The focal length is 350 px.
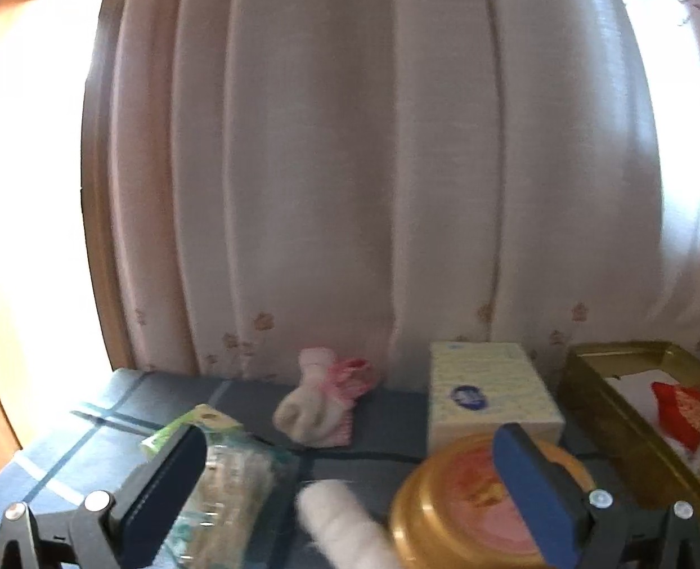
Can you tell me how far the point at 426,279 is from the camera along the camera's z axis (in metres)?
0.292

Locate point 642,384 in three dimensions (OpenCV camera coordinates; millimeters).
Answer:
(345, 102, 281)

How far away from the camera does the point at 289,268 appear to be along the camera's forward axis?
29.0 centimetres

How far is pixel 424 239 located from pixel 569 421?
217 millimetres

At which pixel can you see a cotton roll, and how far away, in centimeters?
[352,540], 13.1 centimeters

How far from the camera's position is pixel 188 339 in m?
0.326

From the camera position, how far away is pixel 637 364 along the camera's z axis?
0.987 feet

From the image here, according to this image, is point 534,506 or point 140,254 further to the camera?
point 140,254

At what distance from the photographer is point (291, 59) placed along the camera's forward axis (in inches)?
9.02

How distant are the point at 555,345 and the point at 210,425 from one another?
33.0 cm

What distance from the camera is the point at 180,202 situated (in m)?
0.266

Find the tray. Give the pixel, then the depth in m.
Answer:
(634, 433), 0.173 m

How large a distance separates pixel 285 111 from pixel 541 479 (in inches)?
10.77

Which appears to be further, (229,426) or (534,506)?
(229,426)

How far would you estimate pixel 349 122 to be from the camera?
25.7 cm

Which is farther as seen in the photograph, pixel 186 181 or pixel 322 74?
pixel 186 181

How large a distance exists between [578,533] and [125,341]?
490 millimetres

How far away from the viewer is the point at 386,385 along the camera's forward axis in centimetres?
32.4

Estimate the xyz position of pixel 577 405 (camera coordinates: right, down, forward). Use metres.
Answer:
(0.218, 0.108, 0.261)
